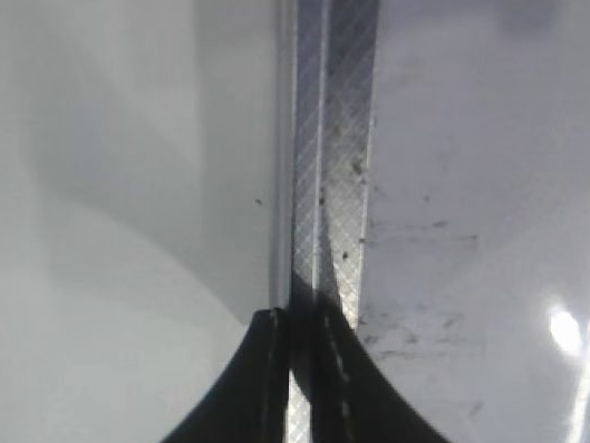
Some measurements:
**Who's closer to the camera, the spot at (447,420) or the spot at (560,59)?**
the spot at (560,59)

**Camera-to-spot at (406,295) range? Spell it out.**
fourteen centimetres

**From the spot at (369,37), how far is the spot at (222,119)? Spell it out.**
four centimetres

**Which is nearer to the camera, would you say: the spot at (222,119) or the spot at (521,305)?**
the spot at (222,119)

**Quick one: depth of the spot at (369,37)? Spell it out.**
twelve centimetres

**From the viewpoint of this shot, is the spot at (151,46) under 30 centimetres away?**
yes

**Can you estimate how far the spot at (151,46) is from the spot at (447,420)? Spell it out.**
thirteen centimetres

